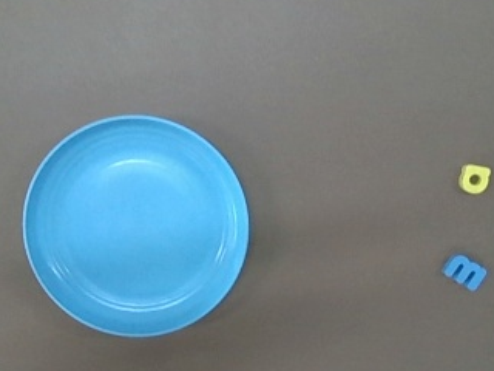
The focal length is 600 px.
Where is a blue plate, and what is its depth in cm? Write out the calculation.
Position in the image: (136, 228)
Edge pixels: (22, 226), (249, 226)
Size in the image = 249 - 22 = 227 px
Real size ≈ 19.8 cm
Distance = focal length × real size / size in the image = 600 × 19.8 / 227 = 52.3 cm
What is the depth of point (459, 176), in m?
0.55
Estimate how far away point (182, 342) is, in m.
0.57
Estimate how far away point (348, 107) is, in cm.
53.3
